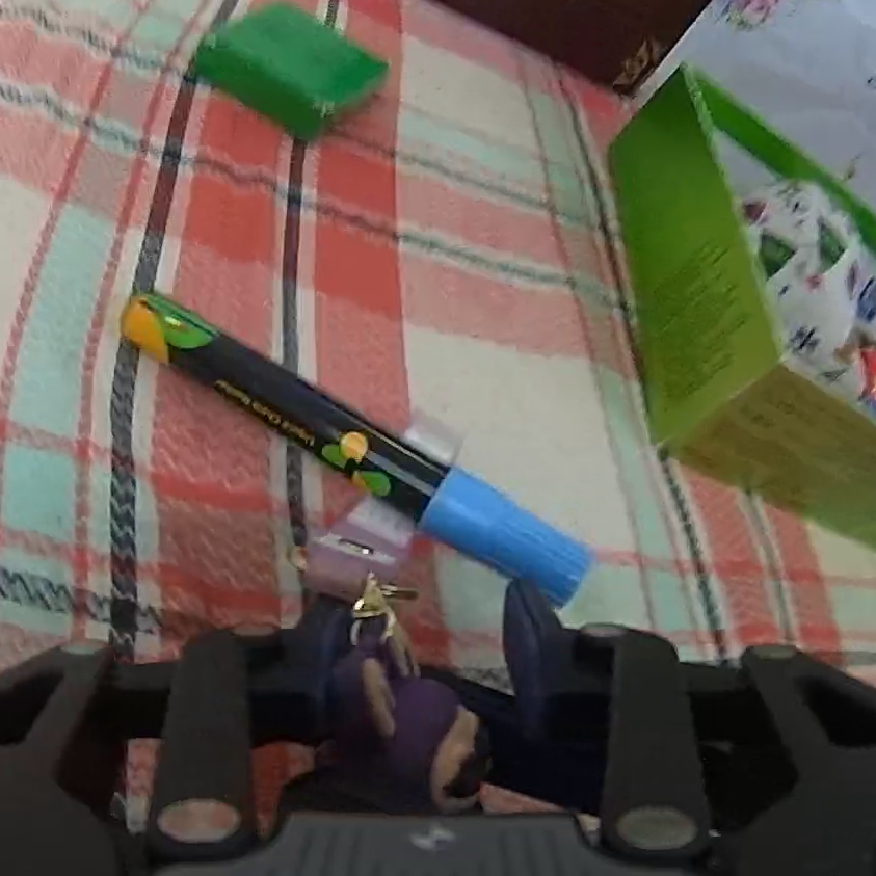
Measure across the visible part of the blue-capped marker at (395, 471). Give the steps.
Physical size ≈ 13.9 cm
Opposite edges: (123, 315), (582, 579)
Apparent size = √((582 - 123)² + (579 - 315)²) = 530 px
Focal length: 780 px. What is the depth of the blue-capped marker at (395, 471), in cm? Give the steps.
Distance from the camera = focal length · physical size / apparent size = 780 · 13.9 / 530 = 20.5 cm
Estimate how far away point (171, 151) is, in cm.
24.5
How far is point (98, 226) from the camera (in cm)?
21.3
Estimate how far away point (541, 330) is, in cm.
28.9
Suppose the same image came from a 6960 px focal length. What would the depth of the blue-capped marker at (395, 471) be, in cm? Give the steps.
Distance from the camera = focal length · physical size / apparent size = 6960 · 13.9 / 530 = 182.5 cm
